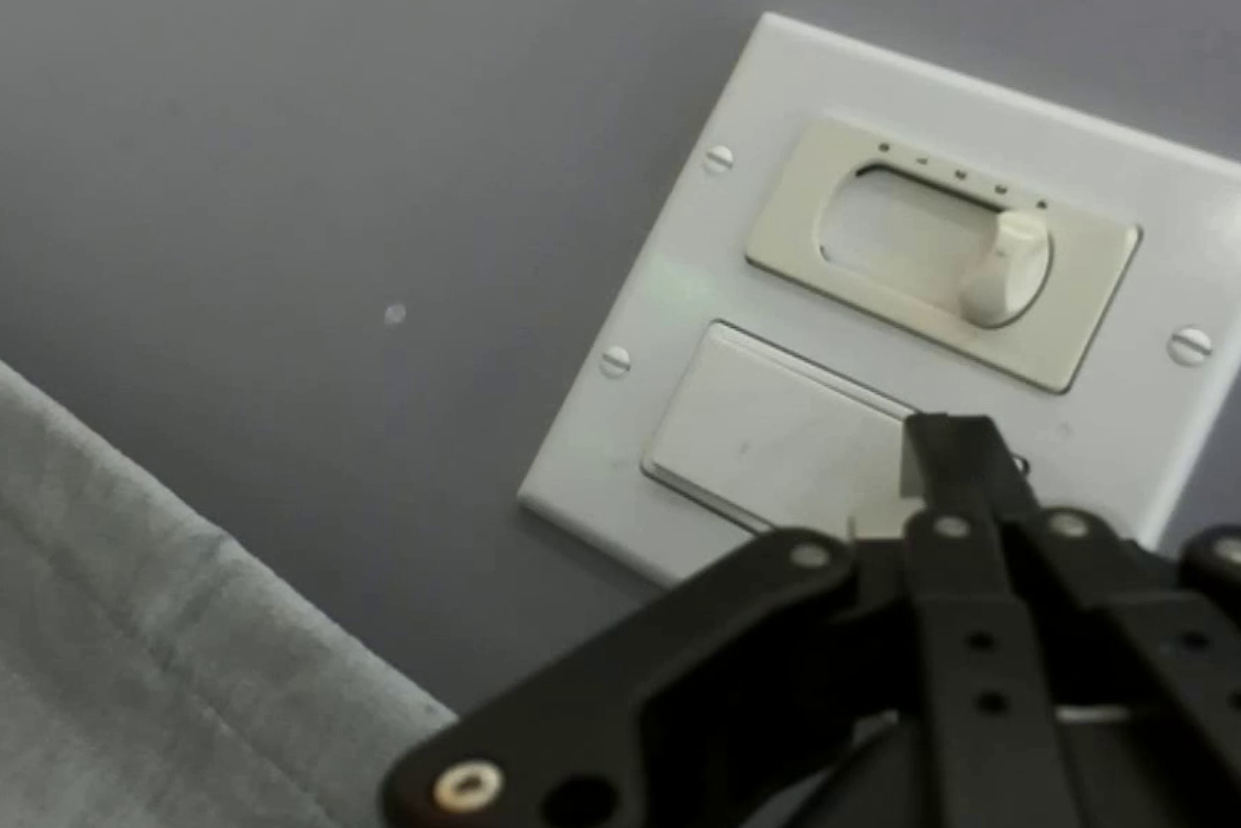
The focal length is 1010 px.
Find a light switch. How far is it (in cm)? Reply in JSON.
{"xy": [775, 428], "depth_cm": 18.8}
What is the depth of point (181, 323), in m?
0.243
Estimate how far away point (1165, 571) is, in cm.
12.1
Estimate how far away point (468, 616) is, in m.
0.208
